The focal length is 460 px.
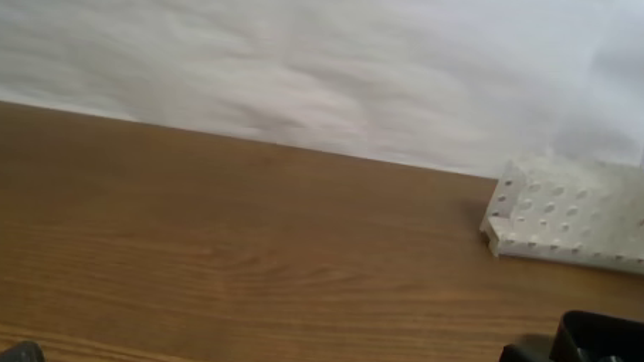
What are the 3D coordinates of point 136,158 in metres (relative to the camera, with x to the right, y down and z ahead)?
(-0.222, -0.028, 0.531)

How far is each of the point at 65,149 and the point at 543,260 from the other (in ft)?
1.78

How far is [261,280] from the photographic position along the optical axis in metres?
0.38

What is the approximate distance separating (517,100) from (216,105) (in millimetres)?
383

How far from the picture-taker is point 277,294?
1.207 ft

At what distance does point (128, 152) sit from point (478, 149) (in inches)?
17.73

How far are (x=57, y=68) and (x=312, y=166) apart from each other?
0.38 m

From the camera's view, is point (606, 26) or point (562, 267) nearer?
point (562, 267)

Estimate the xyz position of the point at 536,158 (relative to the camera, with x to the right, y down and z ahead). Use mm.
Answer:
(208, -21, 478)

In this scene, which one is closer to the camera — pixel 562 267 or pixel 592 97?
pixel 562 267

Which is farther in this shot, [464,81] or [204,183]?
[464,81]

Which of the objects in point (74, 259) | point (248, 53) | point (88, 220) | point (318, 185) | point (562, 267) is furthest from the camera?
point (248, 53)

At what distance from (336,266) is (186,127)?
331 millimetres

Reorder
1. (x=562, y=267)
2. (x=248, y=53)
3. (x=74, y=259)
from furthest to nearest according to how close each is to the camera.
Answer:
1. (x=248, y=53)
2. (x=562, y=267)
3. (x=74, y=259)

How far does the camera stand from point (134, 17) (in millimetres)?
569

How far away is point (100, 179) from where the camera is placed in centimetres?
47.6

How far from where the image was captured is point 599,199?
1.491 feet

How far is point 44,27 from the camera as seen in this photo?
57.6cm

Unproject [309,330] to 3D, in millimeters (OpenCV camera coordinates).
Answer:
(-9, 111, 339)

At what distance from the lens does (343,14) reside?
1.854 feet

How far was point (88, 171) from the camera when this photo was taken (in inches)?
19.18

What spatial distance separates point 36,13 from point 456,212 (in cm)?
58.5

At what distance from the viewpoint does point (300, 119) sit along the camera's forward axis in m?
0.62
